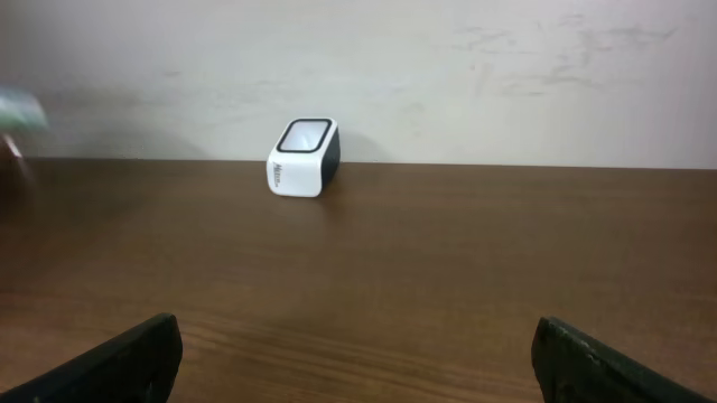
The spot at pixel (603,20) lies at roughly 0.464 m from the camera.
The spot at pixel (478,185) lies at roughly 0.542 m from the camera.
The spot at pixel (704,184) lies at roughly 0.487 m from the camera.
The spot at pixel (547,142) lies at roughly 0.560 m from the camera.
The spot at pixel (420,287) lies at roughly 0.362 m from the camera.
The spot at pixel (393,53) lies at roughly 0.556 m from the camera.
